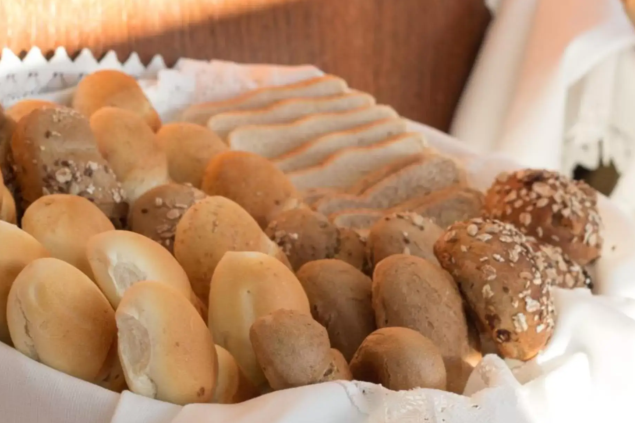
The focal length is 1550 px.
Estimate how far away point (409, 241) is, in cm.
107.7
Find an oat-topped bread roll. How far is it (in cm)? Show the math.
Pixel: (500, 284)
Endpoints: (463, 222), (539, 351)
Size in the image = √((539 − 463)² + (351 − 222)²) = 150 px
Actual size ≈ 9.9 cm
Depth = focal length × actual size ÷ size in the image = 1550 × 9.9 ÷ 150 = 102.3 cm
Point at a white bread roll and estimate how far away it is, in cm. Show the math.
Pixel: (250, 303)
Endpoints: (238, 365), (262, 253)
Size in the image = √((262 − 238)² + (365 − 253)²) = 115 px
Actual size ≈ 7.2 cm
Depth = focal length × actual size ÷ size in the image = 1550 × 7.2 ÷ 115 = 97.0 cm
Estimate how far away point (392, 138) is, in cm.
134.6
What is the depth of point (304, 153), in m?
1.323
